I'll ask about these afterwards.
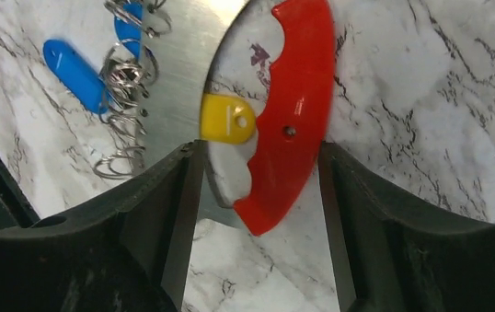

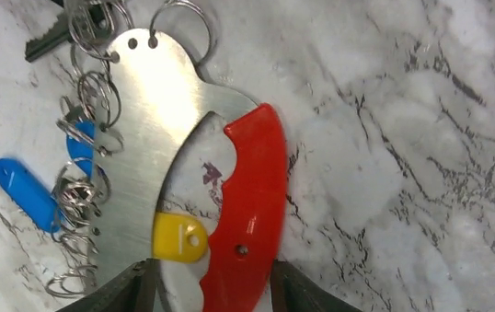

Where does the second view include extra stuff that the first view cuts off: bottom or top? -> Top.
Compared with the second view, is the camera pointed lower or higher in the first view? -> Lower.
